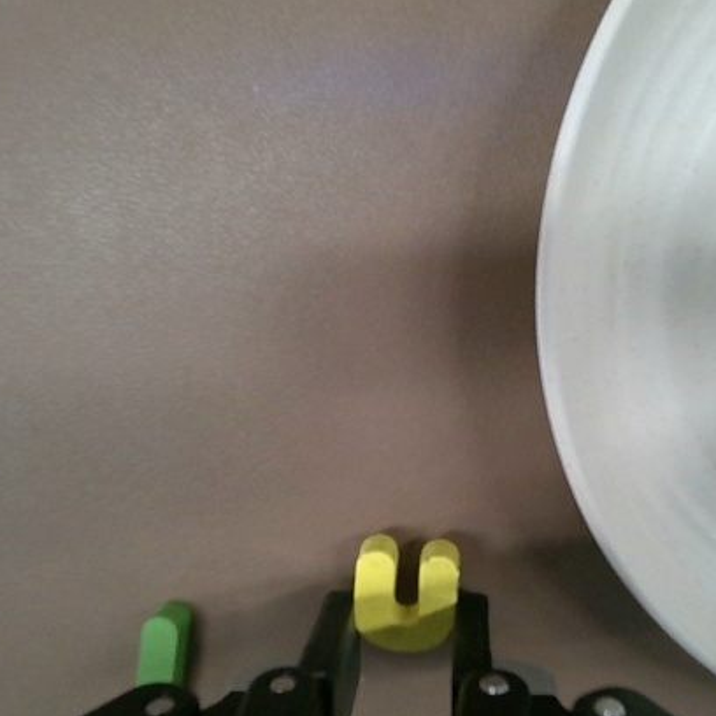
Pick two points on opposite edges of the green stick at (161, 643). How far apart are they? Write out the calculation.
Actual span ≈ 1.3 cm
Endpoints: (141, 641), (195, 647)
Span in pixels = √((195 − 141)² + (647 − 641)²) = 54 px
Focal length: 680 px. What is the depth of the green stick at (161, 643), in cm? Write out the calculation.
Depth = focal length × actual span / span in pixels = 680 × 1.3 / 54 = 16.4 cm
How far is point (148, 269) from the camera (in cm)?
14.7
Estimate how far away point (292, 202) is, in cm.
14.3
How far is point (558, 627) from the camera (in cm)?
16.5
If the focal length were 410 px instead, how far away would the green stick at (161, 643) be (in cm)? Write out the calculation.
Depth = focal length × actual span / span in pixels = 410 × 1.3 / 54 = 9.9 cm
